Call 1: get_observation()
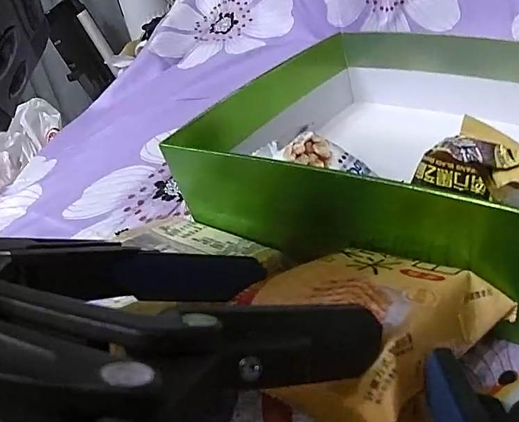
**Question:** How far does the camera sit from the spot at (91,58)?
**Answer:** 132.8 cm.

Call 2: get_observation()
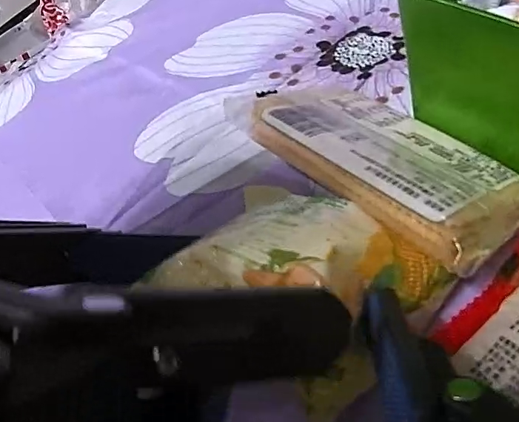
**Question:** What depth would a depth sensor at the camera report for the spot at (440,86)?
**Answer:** 14.2 cm.

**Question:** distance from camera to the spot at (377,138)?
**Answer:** 15.3 cm.

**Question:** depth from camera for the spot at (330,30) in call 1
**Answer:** 60.6 cm.

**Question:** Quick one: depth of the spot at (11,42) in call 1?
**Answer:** 10.7 cm.

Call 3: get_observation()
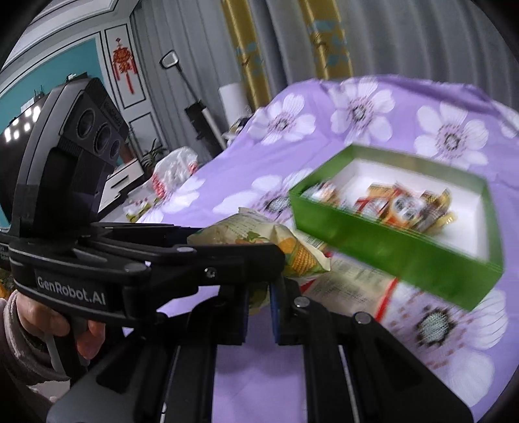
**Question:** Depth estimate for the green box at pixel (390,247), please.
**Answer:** 16.3 cm.

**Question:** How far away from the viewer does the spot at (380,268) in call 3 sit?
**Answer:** 18.6 cm.

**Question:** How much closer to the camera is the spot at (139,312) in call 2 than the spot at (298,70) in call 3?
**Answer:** 83.1 cm.

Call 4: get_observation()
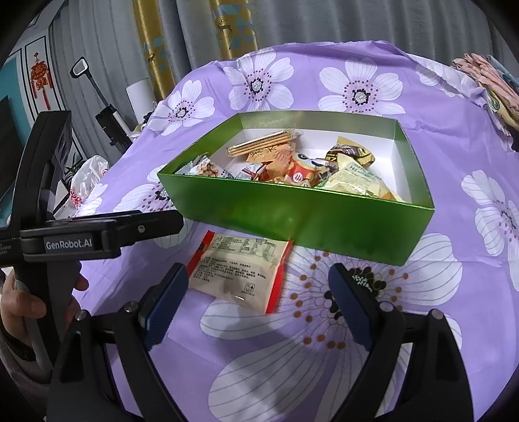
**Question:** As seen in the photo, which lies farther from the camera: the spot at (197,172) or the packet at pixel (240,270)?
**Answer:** The spot at (197,172).

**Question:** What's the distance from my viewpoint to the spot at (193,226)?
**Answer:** 23.3 cm.

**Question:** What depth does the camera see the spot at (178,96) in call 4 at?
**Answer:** 59.4 cm.

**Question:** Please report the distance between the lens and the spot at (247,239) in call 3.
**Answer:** 11.5 cm.

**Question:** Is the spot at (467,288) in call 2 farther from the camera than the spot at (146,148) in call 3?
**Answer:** No.

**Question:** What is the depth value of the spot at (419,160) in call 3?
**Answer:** 24.1 cm.

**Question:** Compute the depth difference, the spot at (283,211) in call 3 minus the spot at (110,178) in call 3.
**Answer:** -125.9 cm.

